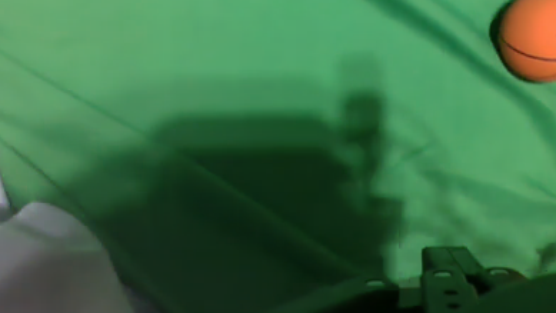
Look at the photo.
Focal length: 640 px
Q: How far is point column 385, row 240 from me, looking through this camera?
a. 434 mm
b. 232 mm
A: a
Q: Report the depth value at point column 199, row 173.
a. 407 mm
b. 583 mm
A: a
Q: How far back from the lens is point column 543, row 235?
a. 452 mm
b. 713 mm
A: a
